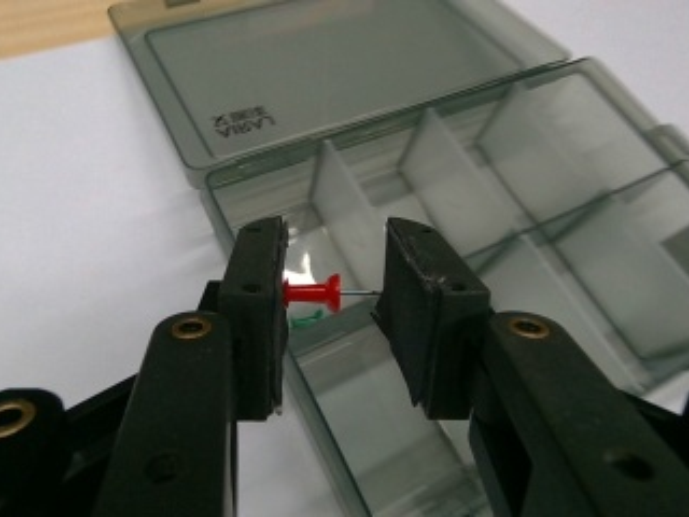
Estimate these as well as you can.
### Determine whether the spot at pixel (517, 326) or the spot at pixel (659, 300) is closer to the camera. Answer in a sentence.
The spot at pixel (517, 326) is closer to the camera.

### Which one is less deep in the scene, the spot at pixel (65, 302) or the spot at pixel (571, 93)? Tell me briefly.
The spot at pixel (65, 302), by the look of it.

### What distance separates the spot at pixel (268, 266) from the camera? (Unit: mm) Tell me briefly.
Estimated at 88 millimetres.

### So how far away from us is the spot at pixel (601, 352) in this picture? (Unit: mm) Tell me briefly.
Somewhere near 164 millimetres.

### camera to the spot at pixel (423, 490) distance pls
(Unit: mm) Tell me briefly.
168 millimetres.

